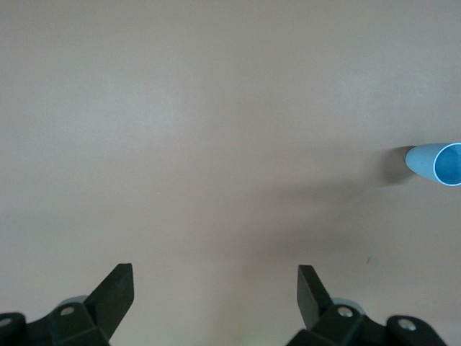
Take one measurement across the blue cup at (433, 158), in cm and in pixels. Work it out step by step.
Actual size ≈ 7.0 cm
Edges: (433, 143), (433, 179)
Size in the image = 179 − 143 = 36 px
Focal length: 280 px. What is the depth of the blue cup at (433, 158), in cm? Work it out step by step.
Depth = focal length × actual size / size in the image = 280 × 7.0 / 36 = 54.4 cm
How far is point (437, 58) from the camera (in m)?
0.56
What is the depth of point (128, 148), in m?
0.59
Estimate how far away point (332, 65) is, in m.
0.57
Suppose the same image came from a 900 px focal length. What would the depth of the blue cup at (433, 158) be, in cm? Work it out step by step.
Depth = focal length × actual size / size in the image = 900 × 7.0 / 36 = 175.0 cm
